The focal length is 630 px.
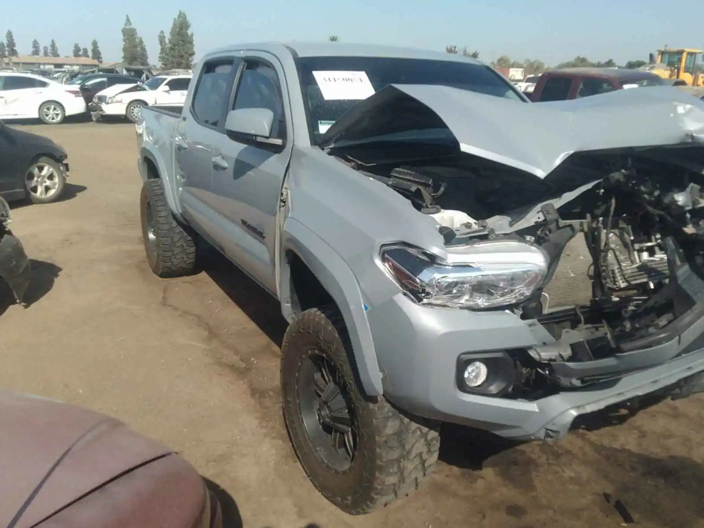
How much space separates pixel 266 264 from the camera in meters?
3.54

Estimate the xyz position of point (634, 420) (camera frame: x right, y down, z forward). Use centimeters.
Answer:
(162, 89, 354)

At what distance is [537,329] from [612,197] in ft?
2.32

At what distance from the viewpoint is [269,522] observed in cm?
277

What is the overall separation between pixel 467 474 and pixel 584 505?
557 millimetres

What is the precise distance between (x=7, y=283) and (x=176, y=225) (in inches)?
53.4

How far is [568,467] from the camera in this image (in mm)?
3125

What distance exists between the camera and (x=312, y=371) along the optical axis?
2939 millimetres

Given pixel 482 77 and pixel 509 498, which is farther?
pixel 482 77

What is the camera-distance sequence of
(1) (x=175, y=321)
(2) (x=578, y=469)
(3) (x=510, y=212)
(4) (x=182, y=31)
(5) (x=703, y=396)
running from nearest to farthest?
(3) (x=510, y=212) < (2) (x=578, y=469) < (5) (x=703, y=396) < (1) (x=175, y=321) < (4) (x=182, y=31)

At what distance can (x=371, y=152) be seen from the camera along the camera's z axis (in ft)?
10.7

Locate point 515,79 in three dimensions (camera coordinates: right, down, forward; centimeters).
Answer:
(849, -959, 3250)

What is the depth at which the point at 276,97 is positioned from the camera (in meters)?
3.64

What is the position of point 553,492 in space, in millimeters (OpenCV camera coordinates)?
(957, 1085, 2940)

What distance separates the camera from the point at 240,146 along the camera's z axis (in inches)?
152

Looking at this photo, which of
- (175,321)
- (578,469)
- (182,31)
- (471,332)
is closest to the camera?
(471,332)

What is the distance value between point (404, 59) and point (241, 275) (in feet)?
9.45

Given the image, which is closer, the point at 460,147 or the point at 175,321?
the point at 460,147

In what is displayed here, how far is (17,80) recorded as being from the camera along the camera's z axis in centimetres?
1936

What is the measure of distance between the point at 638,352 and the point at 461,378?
66 centimetres

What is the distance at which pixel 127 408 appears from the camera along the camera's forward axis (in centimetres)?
368

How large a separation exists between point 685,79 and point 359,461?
27.5 meters

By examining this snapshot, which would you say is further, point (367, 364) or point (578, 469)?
point (578, 469)
